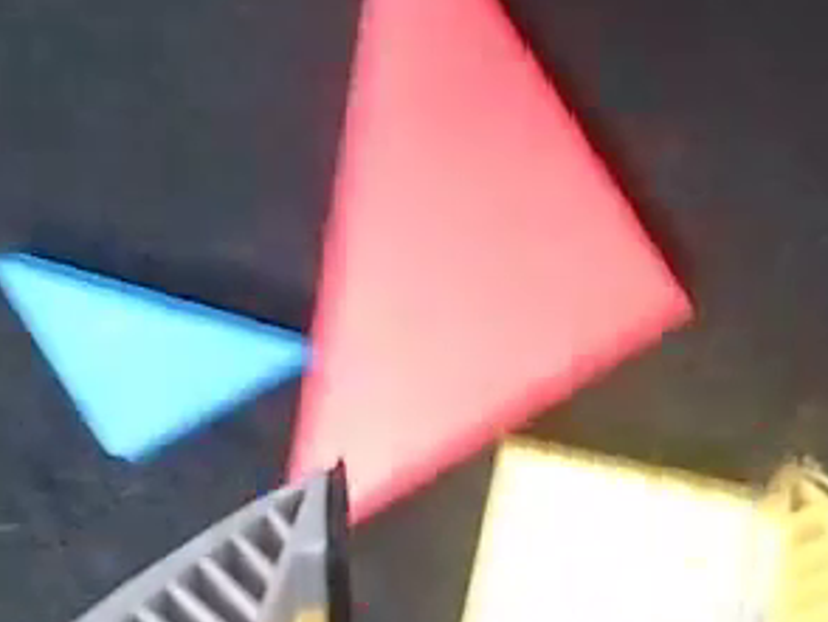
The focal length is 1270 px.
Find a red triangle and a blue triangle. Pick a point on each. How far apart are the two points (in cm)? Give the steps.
Red triangle: pixel (497, 274), depth ≈ 18.7 cm
Blue triangle: pixel (150, 361), depth ≈ 19.3 cm
Difference in the image plane ≈ 5.4 cm
Depth difference = 19.3 - 18.7 = 0.6 cm
Total distance = sqrt(difference in the image plane^2 + depth difference^2) = sqrt(5.4^2 + 0.6^2) = 5.4 cm
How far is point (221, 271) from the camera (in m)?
0.199
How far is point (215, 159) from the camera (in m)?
0.197
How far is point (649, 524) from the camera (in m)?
0.189
